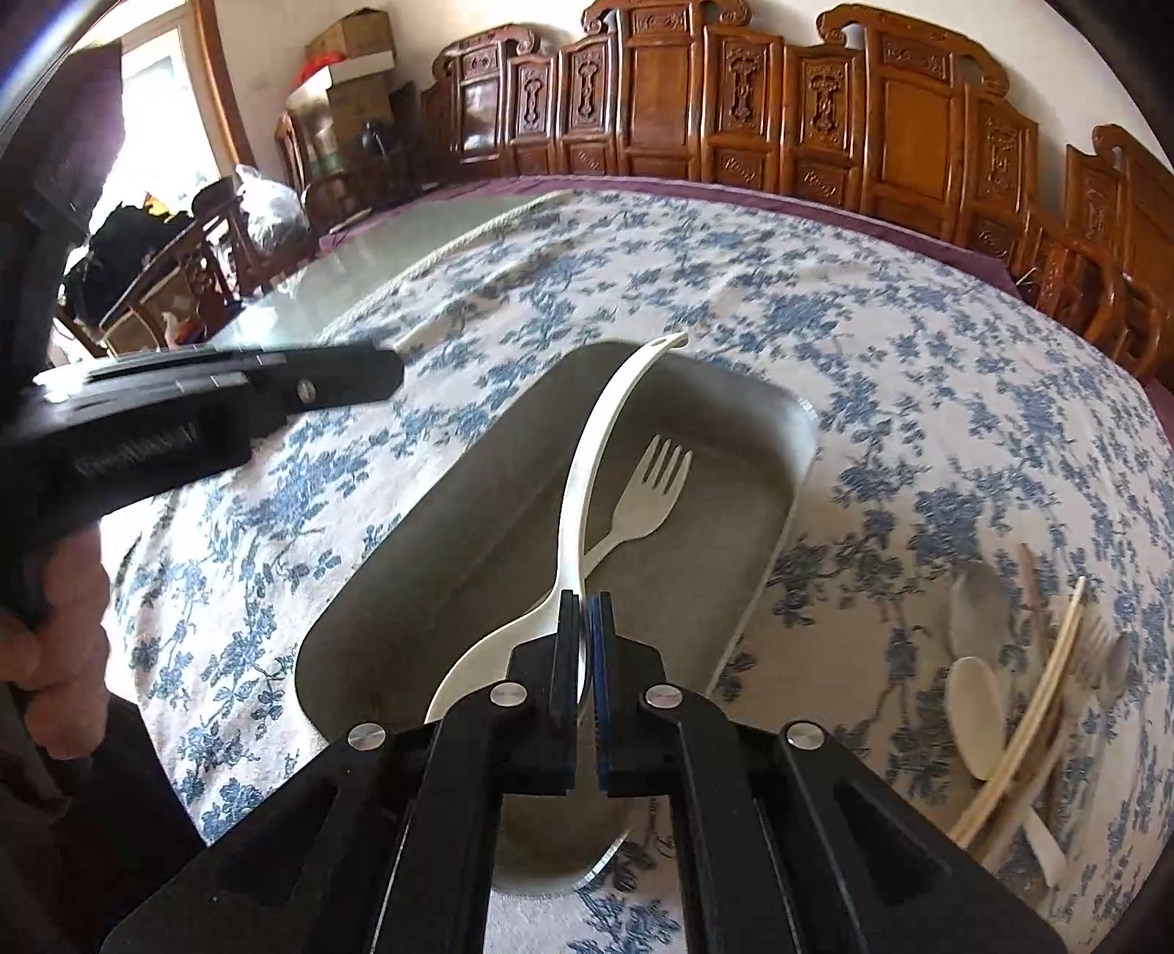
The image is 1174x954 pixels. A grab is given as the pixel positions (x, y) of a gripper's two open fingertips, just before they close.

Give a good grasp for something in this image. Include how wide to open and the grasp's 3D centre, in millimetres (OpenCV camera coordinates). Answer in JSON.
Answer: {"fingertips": [[710, 555], [812, 615]], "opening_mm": 52, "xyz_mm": [74, 37, 176]}

